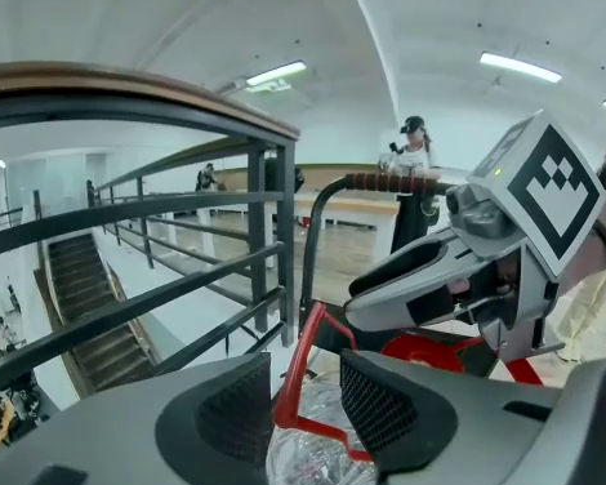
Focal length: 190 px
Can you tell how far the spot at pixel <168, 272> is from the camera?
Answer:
Roughly 163.1 cm.
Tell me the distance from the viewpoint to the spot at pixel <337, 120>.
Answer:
Roughly 407.7 cm.
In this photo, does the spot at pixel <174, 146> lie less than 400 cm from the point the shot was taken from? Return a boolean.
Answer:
False
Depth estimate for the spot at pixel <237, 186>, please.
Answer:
Roughly 596.5 cm.
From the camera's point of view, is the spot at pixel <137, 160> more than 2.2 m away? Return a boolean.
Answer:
True
